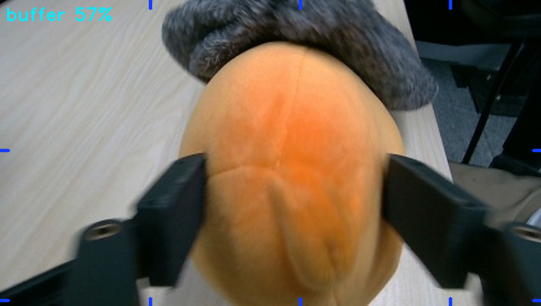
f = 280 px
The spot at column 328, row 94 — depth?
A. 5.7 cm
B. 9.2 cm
B
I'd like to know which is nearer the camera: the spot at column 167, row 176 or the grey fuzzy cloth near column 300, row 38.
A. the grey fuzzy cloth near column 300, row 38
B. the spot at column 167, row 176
B
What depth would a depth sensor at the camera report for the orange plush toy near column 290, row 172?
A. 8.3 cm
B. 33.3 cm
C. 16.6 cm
A
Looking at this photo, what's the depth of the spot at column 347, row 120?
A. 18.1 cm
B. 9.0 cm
B
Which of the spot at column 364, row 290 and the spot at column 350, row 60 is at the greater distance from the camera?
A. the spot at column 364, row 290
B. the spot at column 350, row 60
B
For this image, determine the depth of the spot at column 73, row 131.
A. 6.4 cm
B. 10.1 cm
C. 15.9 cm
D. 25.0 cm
D
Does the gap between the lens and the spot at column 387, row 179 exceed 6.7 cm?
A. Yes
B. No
A
